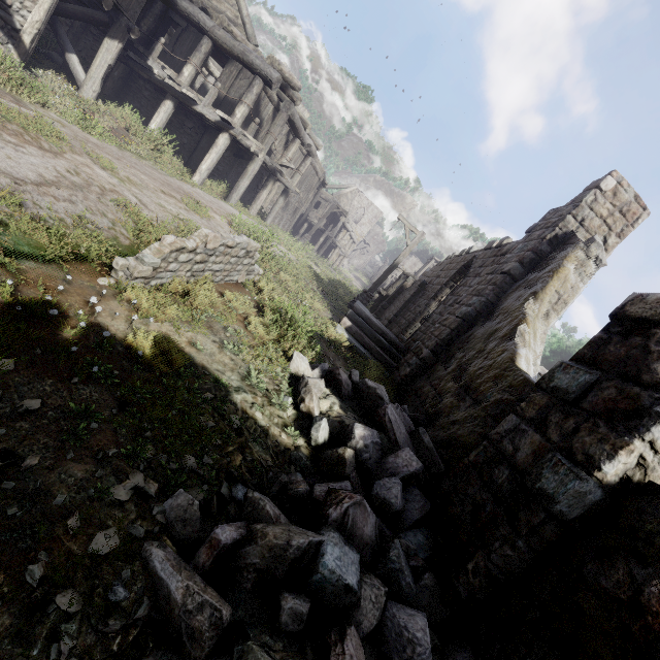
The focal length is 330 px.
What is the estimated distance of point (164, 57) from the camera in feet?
46.0

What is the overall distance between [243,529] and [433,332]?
756cm

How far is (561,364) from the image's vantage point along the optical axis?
3.77 meters

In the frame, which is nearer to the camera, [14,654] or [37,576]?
[14,654]

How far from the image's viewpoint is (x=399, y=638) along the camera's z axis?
2.25 meters

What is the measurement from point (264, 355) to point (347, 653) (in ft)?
11.4

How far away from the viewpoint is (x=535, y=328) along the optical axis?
6230 millimetres

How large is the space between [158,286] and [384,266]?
76.7 meters

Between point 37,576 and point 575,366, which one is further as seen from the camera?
point 575,366

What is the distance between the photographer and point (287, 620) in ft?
6.76

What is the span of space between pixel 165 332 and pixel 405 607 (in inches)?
135

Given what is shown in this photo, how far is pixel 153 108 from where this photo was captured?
14.3 meters

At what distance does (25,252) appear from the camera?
322 centimetres

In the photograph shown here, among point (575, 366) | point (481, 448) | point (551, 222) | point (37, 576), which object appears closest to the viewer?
point (37, 576)

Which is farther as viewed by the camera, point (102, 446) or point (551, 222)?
point (551, 222)

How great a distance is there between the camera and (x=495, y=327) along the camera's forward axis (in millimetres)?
6820

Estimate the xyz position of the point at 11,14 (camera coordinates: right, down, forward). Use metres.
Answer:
(-7.30, -7.23, 7.57)

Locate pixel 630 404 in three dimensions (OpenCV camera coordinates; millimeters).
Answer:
(2544, 633, 2793)

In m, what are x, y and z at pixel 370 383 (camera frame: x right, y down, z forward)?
(0.68, 0.89, 5.52)

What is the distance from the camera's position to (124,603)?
1859mm

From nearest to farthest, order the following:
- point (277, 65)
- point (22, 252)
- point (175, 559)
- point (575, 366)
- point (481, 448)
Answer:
1. point (175, 559)
2. point (22, 252)
3. point (575, 366)
4. point (481, 448)
5. point (277, 65)

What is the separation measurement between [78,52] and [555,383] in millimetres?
21089

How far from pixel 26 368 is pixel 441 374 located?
6.75 metres
